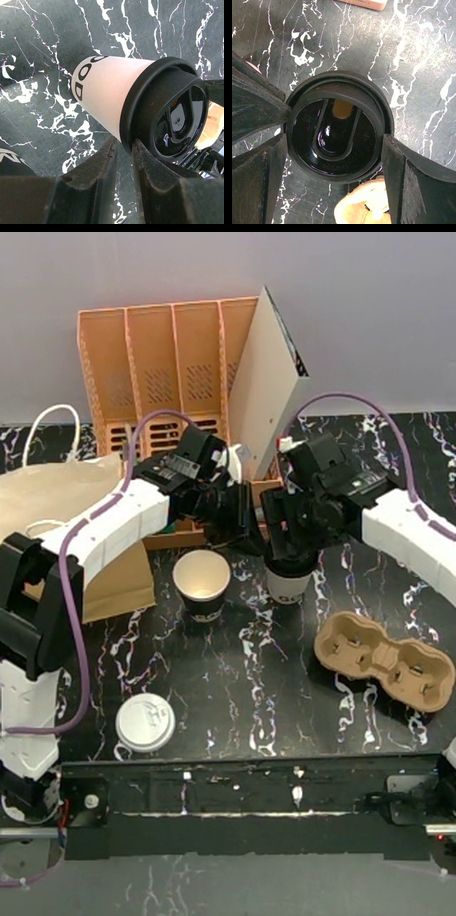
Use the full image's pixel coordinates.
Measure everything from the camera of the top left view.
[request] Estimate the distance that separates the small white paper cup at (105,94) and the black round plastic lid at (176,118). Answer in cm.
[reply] 5.8 cm.
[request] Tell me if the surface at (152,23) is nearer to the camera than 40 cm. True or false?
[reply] True.
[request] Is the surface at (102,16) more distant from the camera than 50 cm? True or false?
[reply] False.
